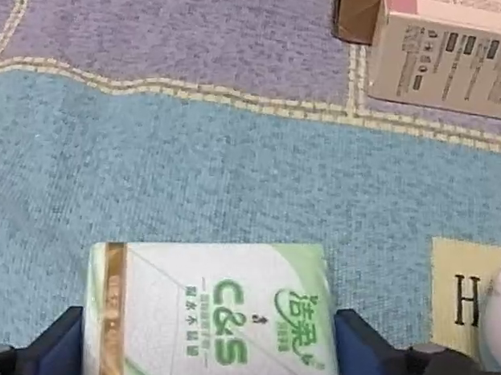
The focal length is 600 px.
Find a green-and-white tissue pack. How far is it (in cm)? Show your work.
Pixel: (213, 334)
Edge pixels: (83, 334), (334, 334)
Span in pixels = 334 − 83 = 251 px
Real span ≈ 6.0 cm
Depth = focal length × real span ÷ span in pixels = 600 × 6.0 ÷ 251 = 14.3 cm
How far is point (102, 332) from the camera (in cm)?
13.6
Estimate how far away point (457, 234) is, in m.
0.18
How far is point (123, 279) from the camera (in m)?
0.14
